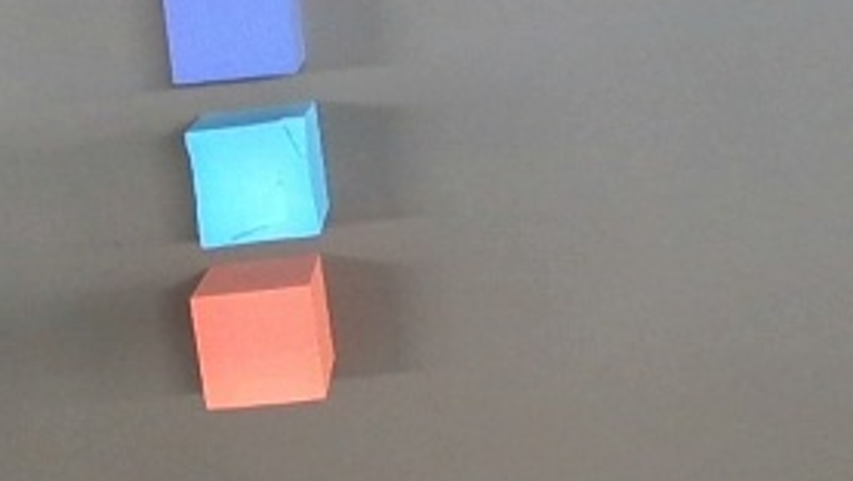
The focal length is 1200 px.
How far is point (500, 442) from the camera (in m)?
0.667
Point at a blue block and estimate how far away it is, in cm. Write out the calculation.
Pixel: (257, 158)
Opposite edges: (196, 183), (325, 168)
Span in pixels = √((325 − 196)² + (183 − 168)²) = 130 px
Real span ≈ 6.4 cm
Distance = focal length × real span / span in pixels = 1200 × 6.4 / 130 = 59.1 cm
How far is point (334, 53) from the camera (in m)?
0.634
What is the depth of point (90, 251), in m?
0.663
